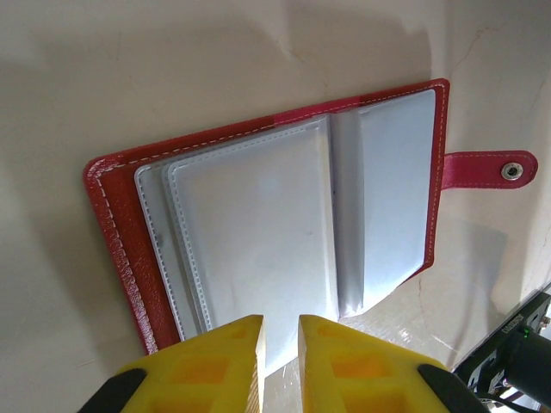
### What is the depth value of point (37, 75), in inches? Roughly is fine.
3 in

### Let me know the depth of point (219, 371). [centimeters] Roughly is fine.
7 cm

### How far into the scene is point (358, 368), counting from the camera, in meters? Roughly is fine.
0.07 m

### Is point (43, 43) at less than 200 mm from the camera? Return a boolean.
true

